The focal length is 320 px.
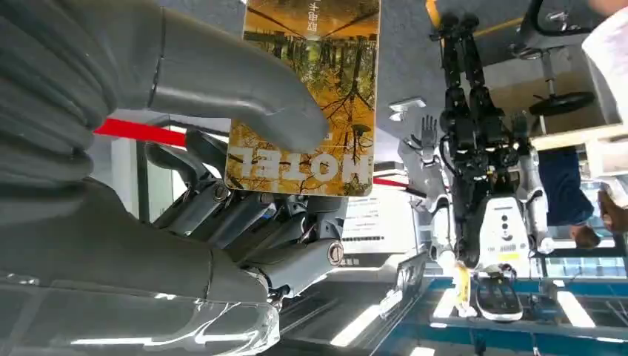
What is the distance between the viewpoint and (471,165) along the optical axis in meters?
1.744

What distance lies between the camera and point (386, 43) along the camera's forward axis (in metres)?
2.245

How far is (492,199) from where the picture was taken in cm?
167.6

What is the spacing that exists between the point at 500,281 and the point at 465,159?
69.9 cm

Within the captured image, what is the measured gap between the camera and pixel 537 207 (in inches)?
70.19

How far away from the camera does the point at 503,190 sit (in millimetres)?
1752

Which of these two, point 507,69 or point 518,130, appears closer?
point 518,130

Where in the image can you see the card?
[312,97]

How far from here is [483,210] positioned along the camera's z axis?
1689 millimetres

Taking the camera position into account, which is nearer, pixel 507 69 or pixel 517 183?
pixel 517 183

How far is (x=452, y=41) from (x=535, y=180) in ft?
3.078

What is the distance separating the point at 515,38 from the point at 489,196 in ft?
4.166

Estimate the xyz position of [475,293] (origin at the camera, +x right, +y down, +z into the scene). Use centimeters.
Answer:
(90.5, 63.0, 178.2)

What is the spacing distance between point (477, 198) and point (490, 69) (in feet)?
4.490

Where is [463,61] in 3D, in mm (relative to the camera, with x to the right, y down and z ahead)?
(916, -730, 1948)

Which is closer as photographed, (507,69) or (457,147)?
(457,147)

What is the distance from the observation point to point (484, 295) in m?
1.777

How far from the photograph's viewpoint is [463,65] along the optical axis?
1.952 meters
